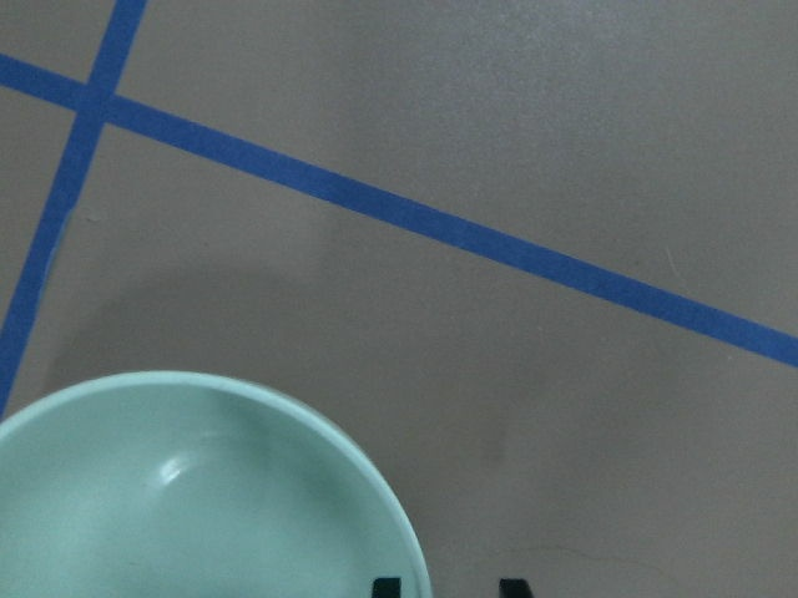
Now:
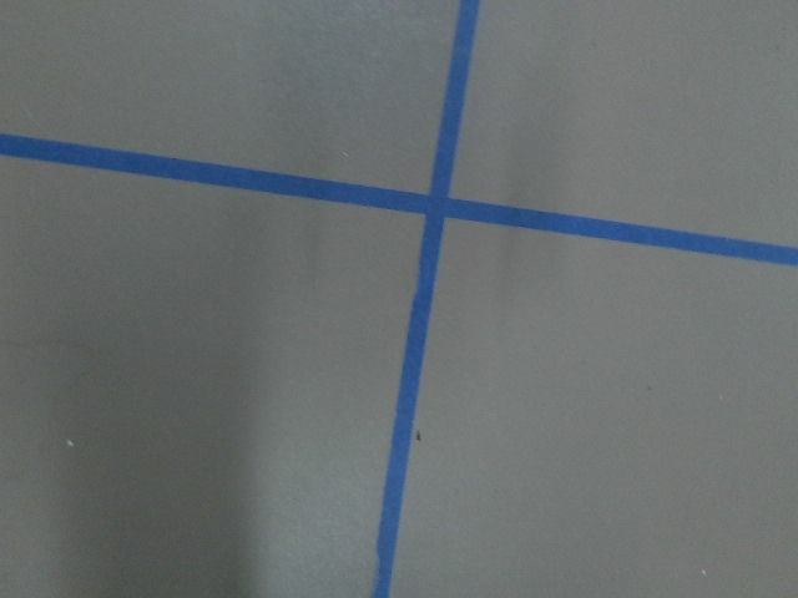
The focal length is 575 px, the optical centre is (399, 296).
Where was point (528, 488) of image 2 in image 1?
out of view
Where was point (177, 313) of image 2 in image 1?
[787, 554]
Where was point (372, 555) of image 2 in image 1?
out of view
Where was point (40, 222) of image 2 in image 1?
[653, 404]
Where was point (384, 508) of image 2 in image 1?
out of view
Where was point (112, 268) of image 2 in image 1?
[724, 481]
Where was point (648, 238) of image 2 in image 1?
out of view
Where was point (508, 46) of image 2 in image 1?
out of view
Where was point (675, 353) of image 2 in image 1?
out of view
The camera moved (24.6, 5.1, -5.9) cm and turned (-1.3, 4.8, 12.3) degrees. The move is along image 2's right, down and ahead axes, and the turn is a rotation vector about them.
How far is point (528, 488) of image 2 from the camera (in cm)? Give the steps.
In image 1: out of view, so can't triangulate
Depth by eye ≈ 30.5 cm
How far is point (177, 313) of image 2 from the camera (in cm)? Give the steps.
In image 1: (787, 554)
Lens distortion: small
Without the rotation = (787, 554) rotated by (1.3, -4.8, -12.3) degrees = (759, 448)
Shift in x = 759 - 177 = 582 px
Pixels from centre = 759 - 399 = 360 px
Depth = (focal length * move right - pixels from centre * move ahead) / shift = (575 * 24.6 - 360 * (-5.9)) / 582 = (14145 - (-2124)) / 582 = 16269 / 582 = 28.0 cm
